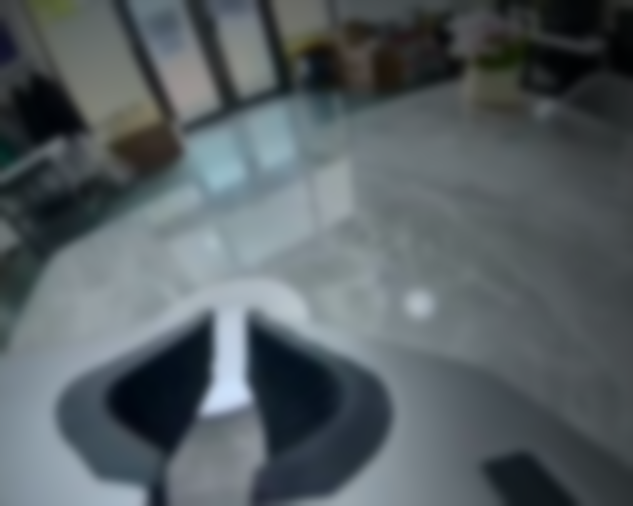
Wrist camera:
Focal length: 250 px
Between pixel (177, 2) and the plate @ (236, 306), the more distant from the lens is pixel (177, 2).
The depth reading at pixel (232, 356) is 228 millimetres.
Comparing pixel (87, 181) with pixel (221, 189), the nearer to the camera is pixel (221, 189).
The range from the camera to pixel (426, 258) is 275 millimetres.
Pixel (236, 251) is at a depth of 311 millimetres.
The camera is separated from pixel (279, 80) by 2625 millimetres.
